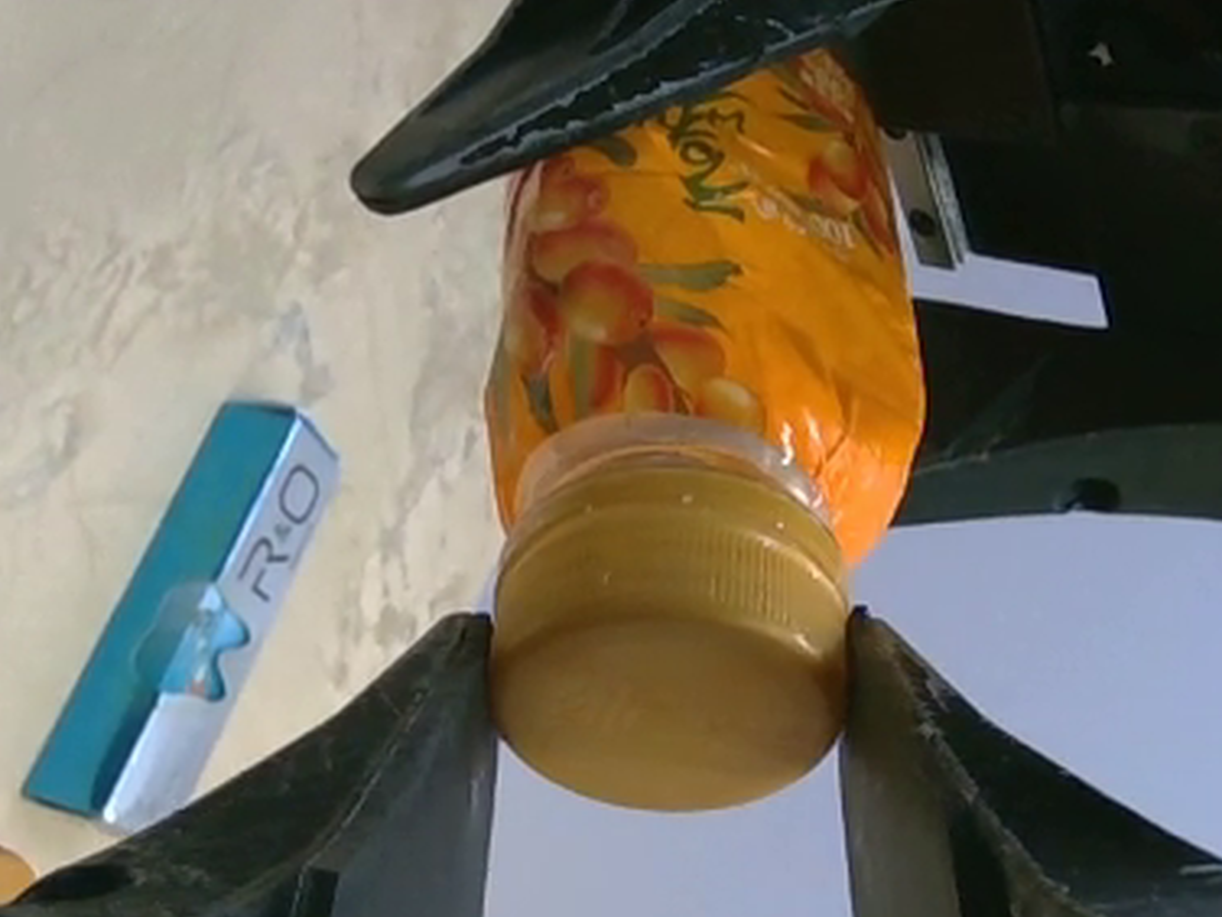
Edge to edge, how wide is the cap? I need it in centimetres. 3.7 centimetres
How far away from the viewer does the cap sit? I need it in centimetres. 12.7 centimetres
